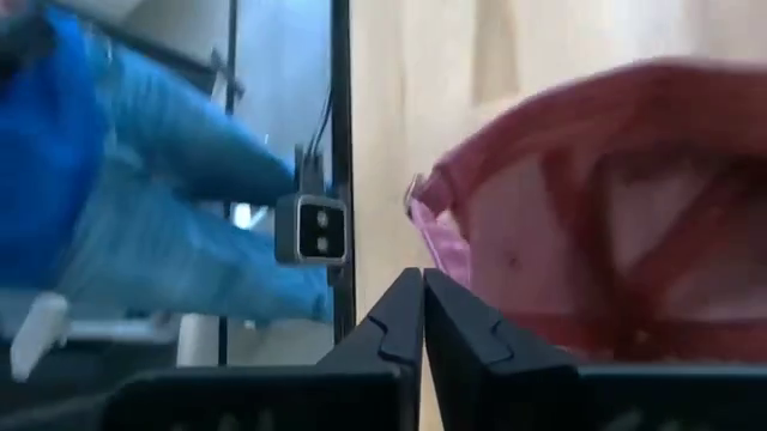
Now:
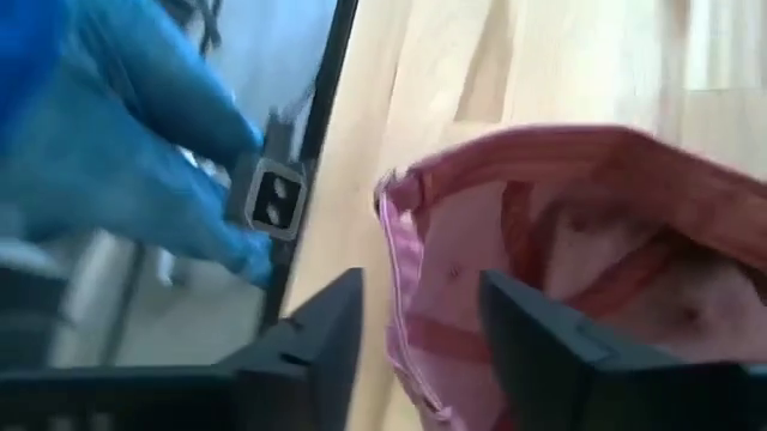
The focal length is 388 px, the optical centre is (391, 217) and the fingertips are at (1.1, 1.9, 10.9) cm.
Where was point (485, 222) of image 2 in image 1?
[531, 200]
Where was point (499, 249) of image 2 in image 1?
[553, 225]
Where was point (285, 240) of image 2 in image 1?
[341, 265]
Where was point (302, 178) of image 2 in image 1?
[340, 201]
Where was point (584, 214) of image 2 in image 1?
[640, 165]
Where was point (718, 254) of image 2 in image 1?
out of view
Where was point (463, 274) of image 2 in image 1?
[521, 261]
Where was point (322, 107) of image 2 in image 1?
[343, 127]
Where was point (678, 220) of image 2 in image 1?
[750, 146]
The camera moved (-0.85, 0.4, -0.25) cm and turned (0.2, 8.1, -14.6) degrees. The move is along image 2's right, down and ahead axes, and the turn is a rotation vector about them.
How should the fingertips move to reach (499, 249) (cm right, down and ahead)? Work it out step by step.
Match in image 1: (553, 225)
Lens distortion: small
With the camera's turn undone = (553, 225) rotated by (-0.2, -8.1, 14.6) degrees = (485, 258)
Disparity in x = 485 − 499 = -14 px
Pixels from centre = 485 − 391 = 94 px
Depth = (focal length × move right − pixels from centre × move ahead) / disparity = (388 × (-0.85) − 94 × (-0.25)) / (-14) = (-329.8 − (-23.5)) / (-14) = -306.3 / (-14) = 21.9 cm
Right of the camera = (x − centre x) × depth / focal length = (499 − 391) × 21.9 / 388 = 6.1 cm
Down from the camera = (y − centre y) × depth / focal length = (249 − 217) × 21.9 / 388 = 1.8 cm
Offset = (right, down, depth) − fingertips = (6.1, 1.8, 21.9) − (1.1, 1.9, 10.9) = (5.0, -0.1, 11.0) cm
Between the fingers? no
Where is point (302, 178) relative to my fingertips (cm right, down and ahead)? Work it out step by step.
Match in image 1: (340, 201)
Lens distortion: small
With the camera's turn undone = (340, 201) rotated by (-0.2, -8.1, 14.6) degrees = (289, 182)
Disparity in x = 289 − 302 = -13 px
Pixels from centre = 289 − 391 = -102 px
Depth = (focal length × move right − pixels from centre × move ahead) / disparity = (388 × (-0.85) − (-102) × (-0.25)) / (-13) = (-329.8 − 25.5) / (-13) = -355.3 / (-13) = 27.3 cm
Right of the camera = (x − centre x) × depth / focal length = (302 − 391) × 27.3 / 388 = -6.3 cm
Down from the camera = (y − centre y) × depth / focal length = (178 − 217) × 27.3 / 388 = -2.7 cm
Offset = (right, down, depth) − fingertips = (-6.3, -2.7, 27.3) − (1.1, 1.9, 10.9) = (-7.4, -4.6, 16.4) cm
Between the fingers? no
